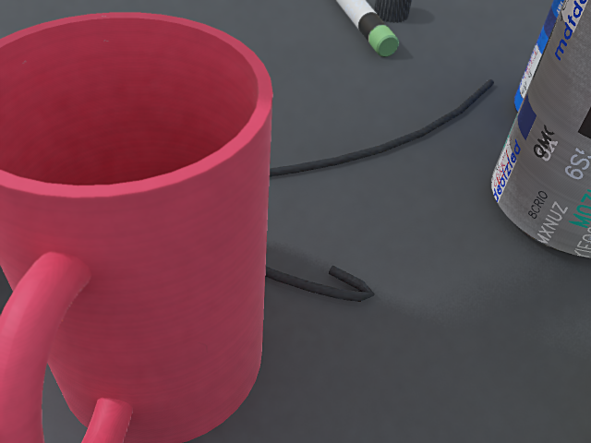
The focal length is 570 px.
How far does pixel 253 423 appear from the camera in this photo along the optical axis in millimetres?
182

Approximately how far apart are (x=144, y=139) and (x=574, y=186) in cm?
15.8

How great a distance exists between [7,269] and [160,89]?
6.4 cm

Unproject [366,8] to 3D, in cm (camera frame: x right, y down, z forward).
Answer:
(4.5, -13.4, 36.0)

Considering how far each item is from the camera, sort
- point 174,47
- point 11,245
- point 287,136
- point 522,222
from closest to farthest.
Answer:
point 11,245, point 174,47, point 522,222, point 287,136

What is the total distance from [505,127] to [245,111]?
0.20 m

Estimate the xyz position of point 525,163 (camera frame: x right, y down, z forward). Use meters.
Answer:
(0.093, -0.023, 0.230)

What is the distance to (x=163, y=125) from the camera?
0.552 ft

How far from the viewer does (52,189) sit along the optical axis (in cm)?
10.0

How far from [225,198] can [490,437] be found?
0.13m

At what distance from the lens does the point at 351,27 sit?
37.2 cm

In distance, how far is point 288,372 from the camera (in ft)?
0.64

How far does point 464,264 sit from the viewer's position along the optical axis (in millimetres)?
235

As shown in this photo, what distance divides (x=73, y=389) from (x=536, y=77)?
0.644 feet

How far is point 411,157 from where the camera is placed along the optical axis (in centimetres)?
28.2

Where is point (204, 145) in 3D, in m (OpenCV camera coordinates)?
(-0.027, -0.023, 0.169)

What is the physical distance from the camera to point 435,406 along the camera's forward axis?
7.50 inches

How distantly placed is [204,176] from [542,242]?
179 mm

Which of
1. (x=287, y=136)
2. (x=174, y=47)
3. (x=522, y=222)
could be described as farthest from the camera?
(x=287, y=136)

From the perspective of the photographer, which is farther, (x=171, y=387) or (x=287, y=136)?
(x=287, y=136)

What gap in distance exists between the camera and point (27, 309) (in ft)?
0.32

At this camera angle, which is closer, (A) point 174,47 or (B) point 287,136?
(A) point 174,47
